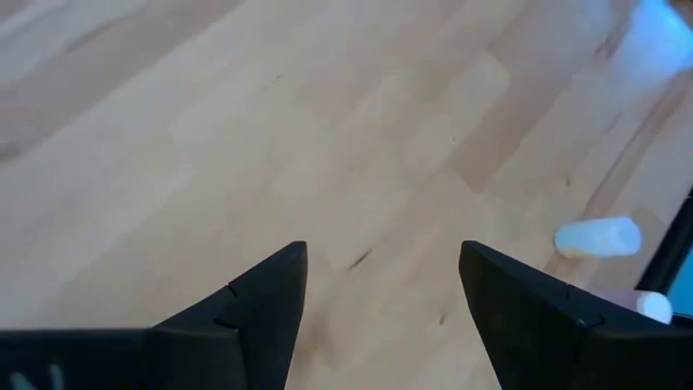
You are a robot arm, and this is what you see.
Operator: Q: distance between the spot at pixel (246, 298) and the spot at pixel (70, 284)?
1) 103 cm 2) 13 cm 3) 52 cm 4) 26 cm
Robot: 4
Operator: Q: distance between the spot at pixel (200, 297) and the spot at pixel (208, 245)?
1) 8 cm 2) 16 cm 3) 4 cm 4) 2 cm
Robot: 3
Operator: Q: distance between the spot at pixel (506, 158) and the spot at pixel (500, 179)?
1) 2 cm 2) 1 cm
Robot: 1
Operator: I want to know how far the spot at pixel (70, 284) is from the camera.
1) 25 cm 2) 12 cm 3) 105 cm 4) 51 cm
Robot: 1
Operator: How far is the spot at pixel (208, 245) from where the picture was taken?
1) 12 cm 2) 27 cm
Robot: 2
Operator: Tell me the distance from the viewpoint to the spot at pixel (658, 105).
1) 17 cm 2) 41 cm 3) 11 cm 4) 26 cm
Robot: 2
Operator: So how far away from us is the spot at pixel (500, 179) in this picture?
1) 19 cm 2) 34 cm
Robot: 2
